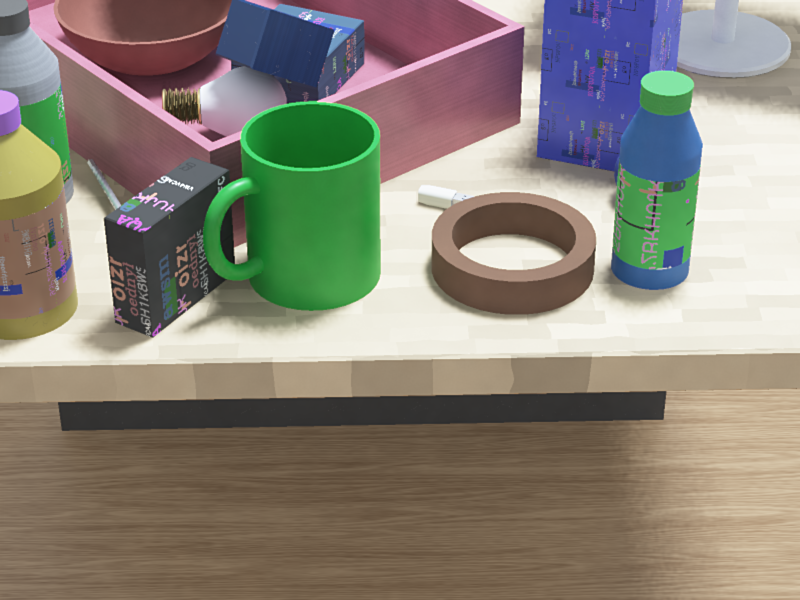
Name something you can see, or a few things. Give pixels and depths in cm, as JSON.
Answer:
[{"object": "bottle", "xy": [657, 186], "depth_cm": 105.2}, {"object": "block", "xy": [274, 42], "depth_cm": 117.5}]

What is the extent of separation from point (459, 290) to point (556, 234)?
0.289ft

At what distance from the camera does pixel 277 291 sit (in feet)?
3.528

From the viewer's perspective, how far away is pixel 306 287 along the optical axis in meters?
1.067

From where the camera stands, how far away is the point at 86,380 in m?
1.042

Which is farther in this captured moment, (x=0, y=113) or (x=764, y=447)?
(x=764, y=447)

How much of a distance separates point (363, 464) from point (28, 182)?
46.13 inches

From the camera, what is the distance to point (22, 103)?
1.116 meters

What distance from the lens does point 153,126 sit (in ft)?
3.698

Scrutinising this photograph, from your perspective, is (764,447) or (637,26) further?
(764,447)

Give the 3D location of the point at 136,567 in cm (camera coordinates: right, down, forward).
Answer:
(-29.1, 29.6, 199.1)

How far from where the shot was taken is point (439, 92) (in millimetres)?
1193

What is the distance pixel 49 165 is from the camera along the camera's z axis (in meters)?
1.018

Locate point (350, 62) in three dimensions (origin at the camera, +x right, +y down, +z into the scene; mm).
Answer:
(-36, -172, 1303)

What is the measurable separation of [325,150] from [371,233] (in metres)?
0.068

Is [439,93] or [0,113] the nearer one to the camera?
[0,113]

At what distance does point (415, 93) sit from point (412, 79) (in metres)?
0.012

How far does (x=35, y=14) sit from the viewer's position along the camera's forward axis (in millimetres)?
1397
